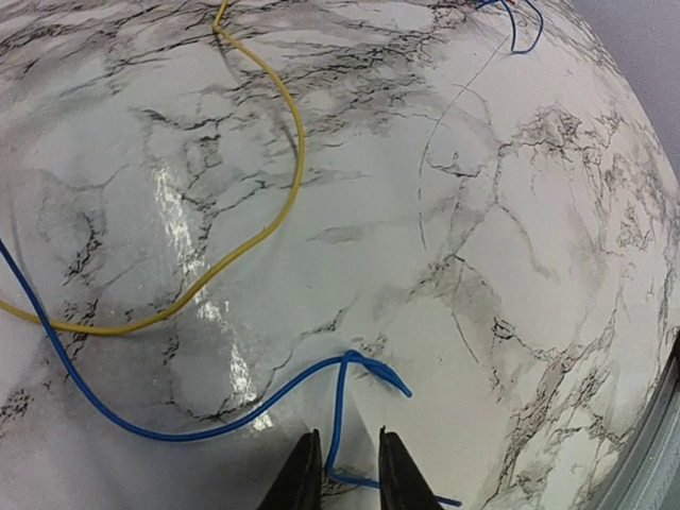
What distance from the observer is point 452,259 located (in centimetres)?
13.3

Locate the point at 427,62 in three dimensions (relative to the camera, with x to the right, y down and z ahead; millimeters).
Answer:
(41, -103, 162)

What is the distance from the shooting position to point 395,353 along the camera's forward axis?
0.375ft

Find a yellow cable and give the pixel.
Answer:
(302,154)

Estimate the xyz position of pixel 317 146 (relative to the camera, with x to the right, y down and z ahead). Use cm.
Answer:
(-1.0, -4.1, 12.2)

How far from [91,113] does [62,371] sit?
3.25 inches

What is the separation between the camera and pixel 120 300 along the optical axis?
0.09m

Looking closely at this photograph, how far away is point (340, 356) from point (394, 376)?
0.065 ft

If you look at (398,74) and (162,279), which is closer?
(162,279)

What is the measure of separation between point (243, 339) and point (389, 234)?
2.40 inches

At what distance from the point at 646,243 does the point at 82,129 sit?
14.51 inches

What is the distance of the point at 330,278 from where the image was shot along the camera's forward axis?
112 millimetres

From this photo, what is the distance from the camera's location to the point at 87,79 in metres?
0.09

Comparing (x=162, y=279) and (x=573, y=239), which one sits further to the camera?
(x=573, y=239)

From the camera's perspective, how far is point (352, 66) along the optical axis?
0.458 feet

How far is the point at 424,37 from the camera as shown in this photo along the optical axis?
16.7 centimetres

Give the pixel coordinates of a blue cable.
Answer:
(340, 409)

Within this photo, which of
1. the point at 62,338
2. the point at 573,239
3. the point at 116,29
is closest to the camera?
the point at 62,338

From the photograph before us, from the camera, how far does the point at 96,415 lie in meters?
0.07
